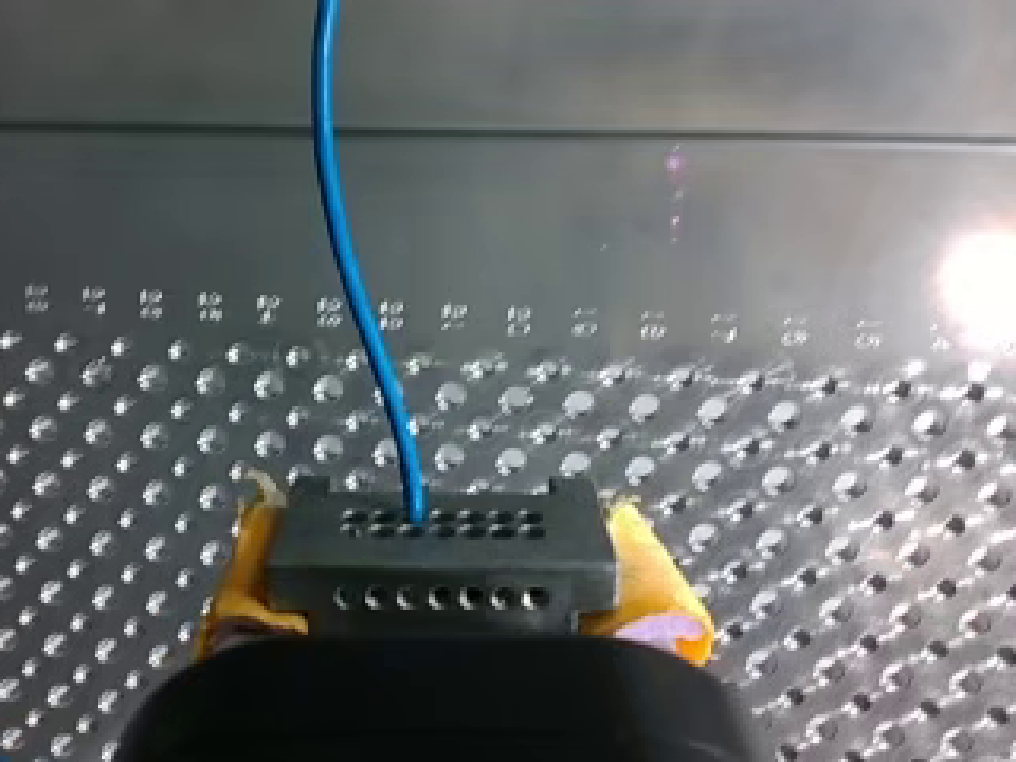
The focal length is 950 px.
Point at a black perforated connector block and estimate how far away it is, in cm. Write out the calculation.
Pixel: (503, 566)
Opposite edges: (271, 557), (614, 557)
Apparent size = 614 - 271 = 343 px
Physical size ≈ 3.9 cm
Distance from the camera = focal length × physical size / apparent size = 950 × 3.9 / 343 = 10.8 cm
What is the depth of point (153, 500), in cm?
32.6
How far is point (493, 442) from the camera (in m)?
0.300
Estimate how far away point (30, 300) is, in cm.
31.7
